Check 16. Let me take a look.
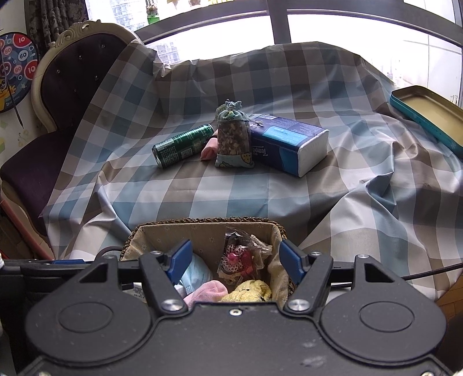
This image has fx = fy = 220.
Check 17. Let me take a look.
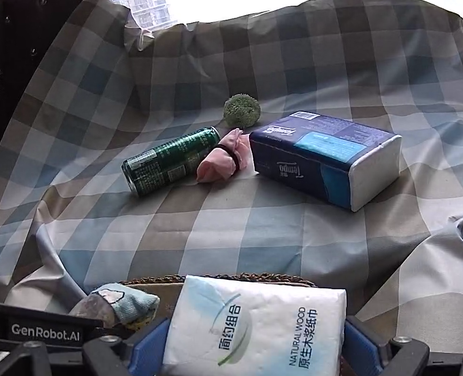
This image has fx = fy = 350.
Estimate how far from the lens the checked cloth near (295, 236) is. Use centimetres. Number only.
34.3

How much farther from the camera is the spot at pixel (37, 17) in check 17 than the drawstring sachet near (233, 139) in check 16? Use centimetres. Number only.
31.2

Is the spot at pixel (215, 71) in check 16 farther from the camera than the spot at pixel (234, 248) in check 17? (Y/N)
Y

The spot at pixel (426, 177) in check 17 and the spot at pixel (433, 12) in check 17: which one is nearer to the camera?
spot at pixel (426, 177) in check 17

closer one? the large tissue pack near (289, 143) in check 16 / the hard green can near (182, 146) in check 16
large tissue pack

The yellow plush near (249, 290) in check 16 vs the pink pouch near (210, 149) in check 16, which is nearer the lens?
yellow plush

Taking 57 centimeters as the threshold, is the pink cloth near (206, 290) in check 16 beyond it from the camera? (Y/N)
N

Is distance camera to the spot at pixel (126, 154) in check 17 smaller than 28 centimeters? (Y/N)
N

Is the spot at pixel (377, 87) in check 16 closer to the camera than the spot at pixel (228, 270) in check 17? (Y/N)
N

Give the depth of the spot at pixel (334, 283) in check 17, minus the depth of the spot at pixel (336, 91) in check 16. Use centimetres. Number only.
-29.0

